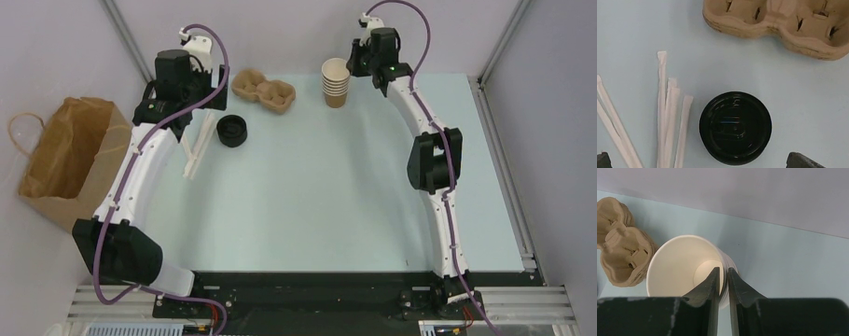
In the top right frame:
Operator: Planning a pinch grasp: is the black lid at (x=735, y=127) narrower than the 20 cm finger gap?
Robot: yes
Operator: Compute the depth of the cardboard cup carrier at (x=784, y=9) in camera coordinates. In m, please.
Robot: It's about 0.400 m away.
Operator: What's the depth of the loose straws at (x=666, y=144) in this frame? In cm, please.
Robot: Around 44.9 cm.
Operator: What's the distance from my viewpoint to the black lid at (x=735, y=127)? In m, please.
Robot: 0.400 m or so.
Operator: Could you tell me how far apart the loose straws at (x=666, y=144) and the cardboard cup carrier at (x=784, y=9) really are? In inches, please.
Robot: 9.7 in or so.
